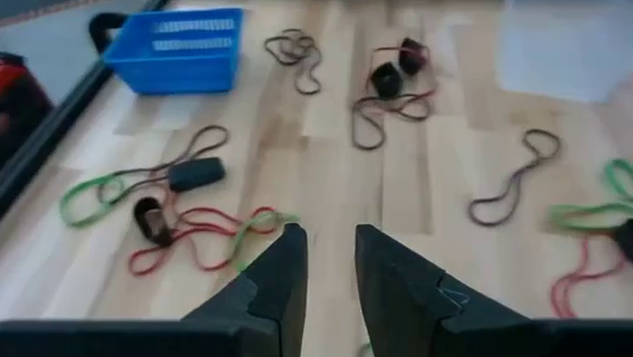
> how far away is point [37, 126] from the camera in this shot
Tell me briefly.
The z-distance from the camera to point [37, 126] is 1.530 m.
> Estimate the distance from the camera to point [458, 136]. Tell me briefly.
The image puts point [458, 136] at a depth of 0.404 m.
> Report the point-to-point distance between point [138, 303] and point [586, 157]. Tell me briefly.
The distance from point [138, 303] to point [586, 157] is 0.427 m.
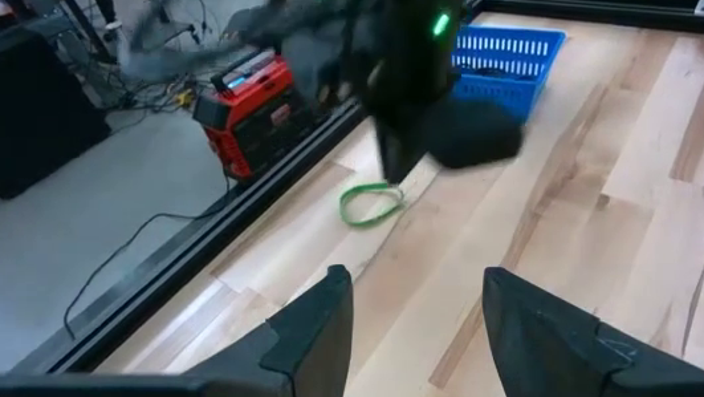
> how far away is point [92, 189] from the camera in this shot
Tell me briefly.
The z-distance from the camera to point [92, 189] is 2.107 m.
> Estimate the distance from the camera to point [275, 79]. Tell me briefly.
The image puts point [275, 79] at a depth of 1.669 m.
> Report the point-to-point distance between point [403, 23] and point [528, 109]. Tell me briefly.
The distance from point [403, 23] to point [528, 109] is 0.237 m.
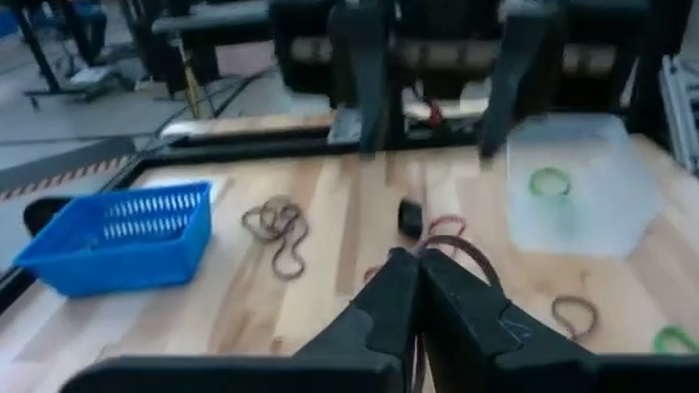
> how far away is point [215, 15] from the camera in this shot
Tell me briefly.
The z-distance from the camera to point [215, 15] is 0.934 m.
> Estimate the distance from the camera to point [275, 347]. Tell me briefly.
The image puts point [275, 347] at a depth of 0.348 m.
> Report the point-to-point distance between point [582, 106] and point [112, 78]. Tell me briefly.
The distance from point [582, 106] to point [112, 78] is 4.647 m.
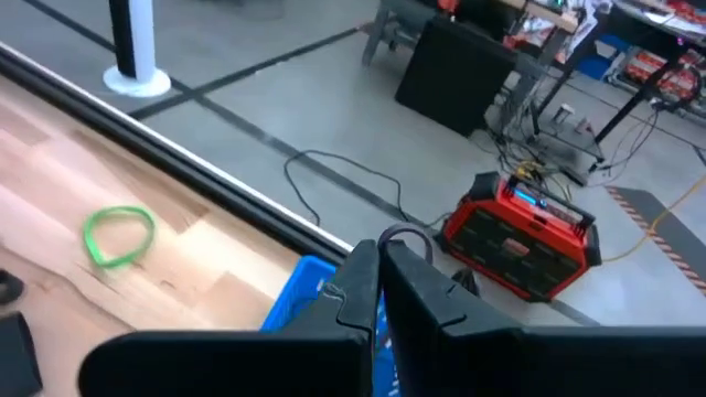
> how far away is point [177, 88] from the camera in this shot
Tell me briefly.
The z-distance from the camera to point [177, 88] is 1.911 m.
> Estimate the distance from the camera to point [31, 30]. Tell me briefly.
The image puts point [31, 30] at a depth of 1.896 m.
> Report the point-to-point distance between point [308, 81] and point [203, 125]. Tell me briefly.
The distance from point [308, 81] to point [203, 125] is 0.876 m.
